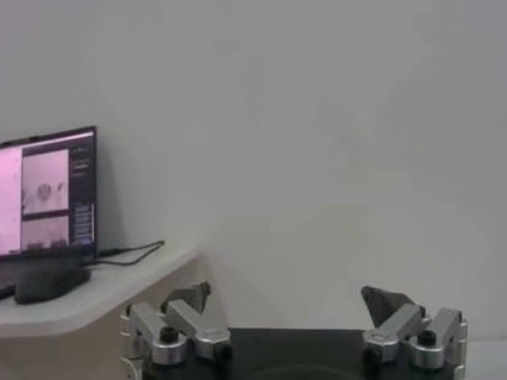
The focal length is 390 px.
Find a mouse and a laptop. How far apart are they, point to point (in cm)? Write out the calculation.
Mouse: pixel (50, 285), depth ≈ 49.1 cm
Laptop: pixel (8, 215), depth ≈ 78.3 cm
Gap across the image ≈ 26.2 cm
Depth gap = 78.3 − 49.1 = 29.2 cm
Total distance = √(gap across the image² + depth gap²) = √(26.2² + 29.2²) = 39.2 cm
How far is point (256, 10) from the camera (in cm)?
68.6
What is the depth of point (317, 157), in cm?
67.7
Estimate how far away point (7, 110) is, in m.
0.828
